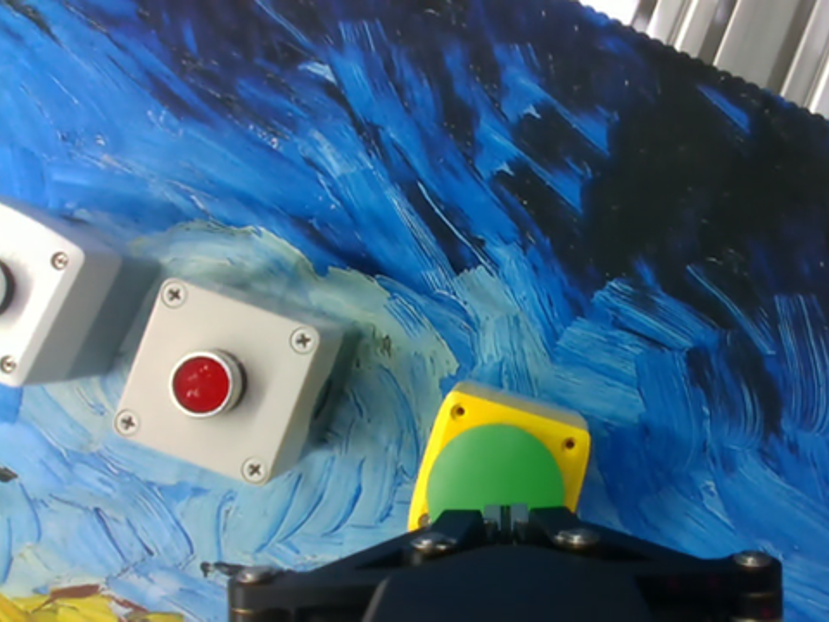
To grasp the red cap at pixel (204, 384), what opening width is needed, in cm? Digits only.
2.4
Tell me how far into the scene the big green dome cap at pixel (487, 467) sits, measured from the camera. Measure in cm. Digits only.
33.7
